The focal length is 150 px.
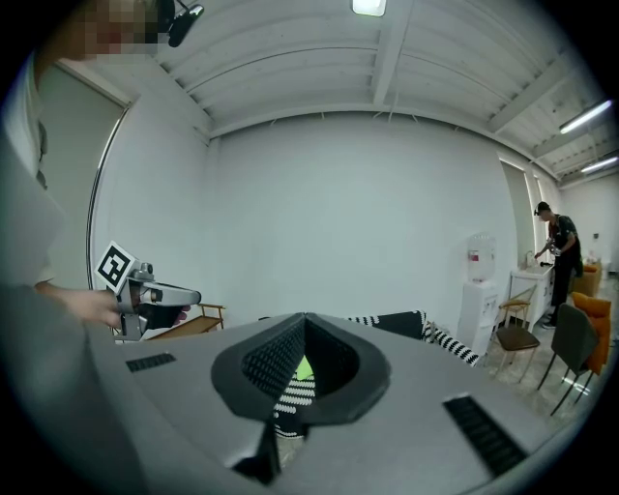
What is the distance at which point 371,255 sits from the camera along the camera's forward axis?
48.50 inches

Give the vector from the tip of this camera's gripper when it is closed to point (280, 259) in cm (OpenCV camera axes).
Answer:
(-24.5, 8.7, 122.5)

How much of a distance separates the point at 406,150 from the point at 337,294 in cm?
164.3

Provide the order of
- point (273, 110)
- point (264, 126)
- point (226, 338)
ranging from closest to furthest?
point (226, 338) → point (273, 110) → point (264, 126)

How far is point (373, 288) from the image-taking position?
3.985 feet

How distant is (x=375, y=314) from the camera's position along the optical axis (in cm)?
119.8

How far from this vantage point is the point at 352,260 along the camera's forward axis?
4.105ft

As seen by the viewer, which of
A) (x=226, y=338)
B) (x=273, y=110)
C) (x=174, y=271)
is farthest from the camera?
(x=273, y=110)

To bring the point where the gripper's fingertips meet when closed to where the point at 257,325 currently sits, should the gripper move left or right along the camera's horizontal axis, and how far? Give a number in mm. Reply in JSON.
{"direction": "left", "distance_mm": 24}

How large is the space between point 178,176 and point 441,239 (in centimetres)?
264.2

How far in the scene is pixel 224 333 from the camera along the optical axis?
6.7 cm

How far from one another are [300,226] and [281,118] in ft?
4.430

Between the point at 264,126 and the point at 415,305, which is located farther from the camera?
the point at 264,126

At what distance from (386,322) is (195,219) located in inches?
83.96

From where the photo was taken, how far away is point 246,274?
1.370 metres

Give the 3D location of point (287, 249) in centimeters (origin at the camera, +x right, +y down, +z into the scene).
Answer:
(-18.8, 5.0, 132.7)

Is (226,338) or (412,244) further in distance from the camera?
(412,244)

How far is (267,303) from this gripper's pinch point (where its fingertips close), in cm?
138.3

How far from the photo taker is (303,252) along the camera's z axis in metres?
1.309

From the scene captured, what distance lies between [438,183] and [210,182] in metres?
2.505

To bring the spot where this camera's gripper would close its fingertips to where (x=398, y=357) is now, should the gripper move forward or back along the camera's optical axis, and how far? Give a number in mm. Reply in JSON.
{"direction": "back", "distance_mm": 62}

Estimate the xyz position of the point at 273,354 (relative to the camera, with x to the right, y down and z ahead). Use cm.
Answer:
(-1.8, 5.7, 6.5)

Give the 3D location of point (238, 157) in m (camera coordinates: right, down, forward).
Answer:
(-0.799, -1.000, 1.442)

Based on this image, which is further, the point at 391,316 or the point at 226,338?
the point at 391,316

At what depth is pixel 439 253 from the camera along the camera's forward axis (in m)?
1.144

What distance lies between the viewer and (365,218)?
4.112 ft

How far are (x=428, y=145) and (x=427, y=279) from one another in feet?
4.856
